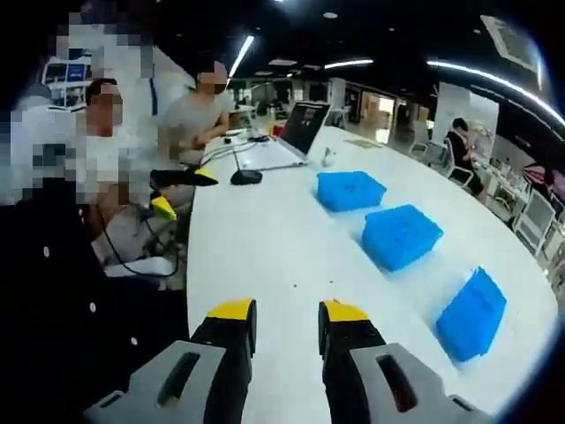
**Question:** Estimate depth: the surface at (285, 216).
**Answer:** 42.2 cm.

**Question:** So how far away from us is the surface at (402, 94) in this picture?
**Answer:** 339.0 cm.

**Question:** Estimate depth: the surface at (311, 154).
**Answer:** 81.4 cm.

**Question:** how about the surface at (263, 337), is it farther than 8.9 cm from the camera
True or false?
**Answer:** True.

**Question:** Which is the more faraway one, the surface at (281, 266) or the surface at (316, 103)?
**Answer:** The surface at (316, 103).

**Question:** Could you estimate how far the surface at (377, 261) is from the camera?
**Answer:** 31.2 cm.

